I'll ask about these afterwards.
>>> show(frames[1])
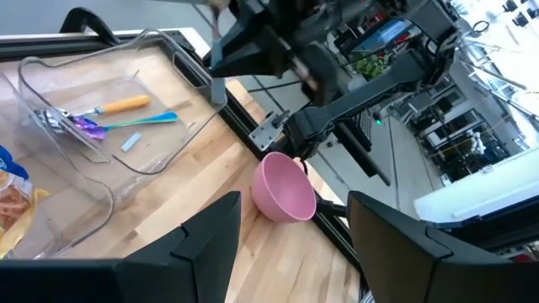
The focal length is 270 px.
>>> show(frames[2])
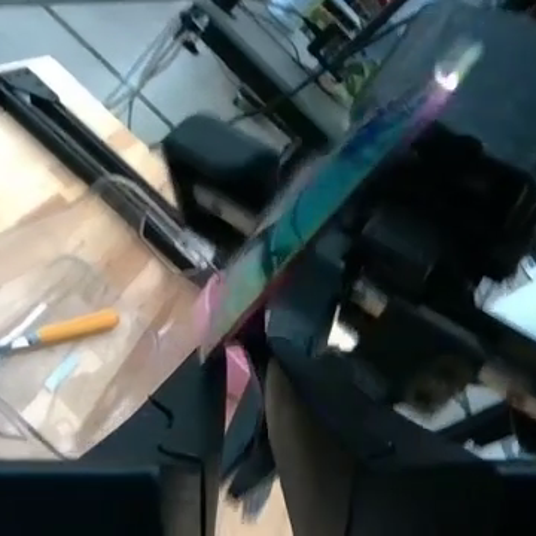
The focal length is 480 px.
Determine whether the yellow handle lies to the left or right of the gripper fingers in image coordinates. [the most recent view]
left
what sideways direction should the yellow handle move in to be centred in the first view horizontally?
right
